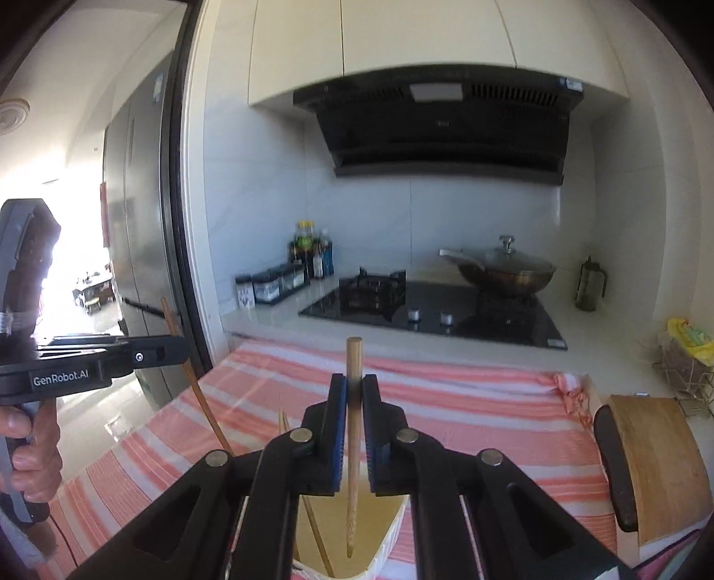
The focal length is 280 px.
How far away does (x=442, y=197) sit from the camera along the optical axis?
38.51 inches

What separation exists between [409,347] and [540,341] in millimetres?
352

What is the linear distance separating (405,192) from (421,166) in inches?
6.29

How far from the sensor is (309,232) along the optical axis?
115.4 centimetres

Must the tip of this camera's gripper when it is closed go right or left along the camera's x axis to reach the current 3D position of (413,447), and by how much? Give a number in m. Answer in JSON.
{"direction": "right", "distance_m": 0.017}

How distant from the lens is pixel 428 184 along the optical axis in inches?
38.62

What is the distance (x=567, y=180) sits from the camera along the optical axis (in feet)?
2.394

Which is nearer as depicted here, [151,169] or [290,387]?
[290,387]

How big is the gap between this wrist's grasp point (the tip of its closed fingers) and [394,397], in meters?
0.429

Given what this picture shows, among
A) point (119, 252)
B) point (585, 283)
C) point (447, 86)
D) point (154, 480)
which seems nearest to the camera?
point (154, 480)

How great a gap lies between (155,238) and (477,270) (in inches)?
41.83

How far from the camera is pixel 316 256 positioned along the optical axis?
45.28 inches

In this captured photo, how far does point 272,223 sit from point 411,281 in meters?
0.597

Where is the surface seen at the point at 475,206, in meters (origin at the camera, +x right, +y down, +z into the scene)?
(0.477, -0.395, 0.937)

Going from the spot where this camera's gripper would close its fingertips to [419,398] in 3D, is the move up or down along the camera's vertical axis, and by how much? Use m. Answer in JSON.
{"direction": "down", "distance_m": 0.144}

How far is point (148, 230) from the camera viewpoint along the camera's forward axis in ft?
2.603

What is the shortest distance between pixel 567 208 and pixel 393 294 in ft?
2.604

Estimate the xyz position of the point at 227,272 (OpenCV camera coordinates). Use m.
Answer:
(-0.412, -0.118, 0.837)

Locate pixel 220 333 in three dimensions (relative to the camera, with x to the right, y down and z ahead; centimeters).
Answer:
(-43.8, 8.3, 83.3)

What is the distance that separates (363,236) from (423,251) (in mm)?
268

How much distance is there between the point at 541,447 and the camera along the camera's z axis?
34.7cm

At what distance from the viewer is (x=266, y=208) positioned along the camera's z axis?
0.964 m

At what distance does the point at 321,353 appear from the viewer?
25.90 inches

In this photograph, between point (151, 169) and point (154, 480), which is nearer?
point (154, 480)

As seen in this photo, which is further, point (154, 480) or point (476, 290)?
point (476, 290)

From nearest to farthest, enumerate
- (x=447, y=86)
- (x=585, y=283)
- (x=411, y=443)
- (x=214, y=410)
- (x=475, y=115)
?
(x=411, y=443) → (x=214, y=410) → (x=447, y=86) → (x=475, y=115) → (x=585, y=283)

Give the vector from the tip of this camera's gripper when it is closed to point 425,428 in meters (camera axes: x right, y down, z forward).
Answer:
(0.129, 0.176, 0.312)
